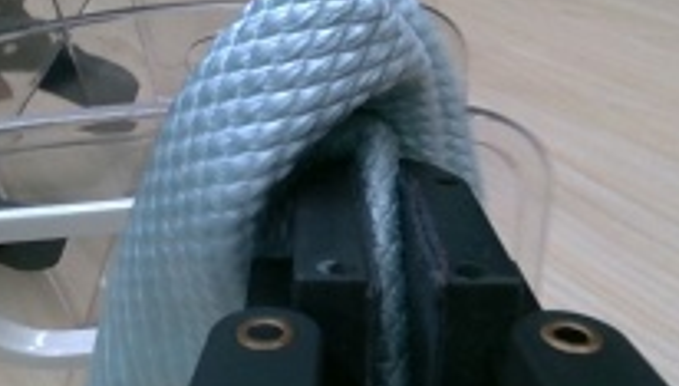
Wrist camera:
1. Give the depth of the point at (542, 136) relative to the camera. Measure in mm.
I'd say 340 millimeters.
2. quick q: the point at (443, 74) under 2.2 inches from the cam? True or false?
false
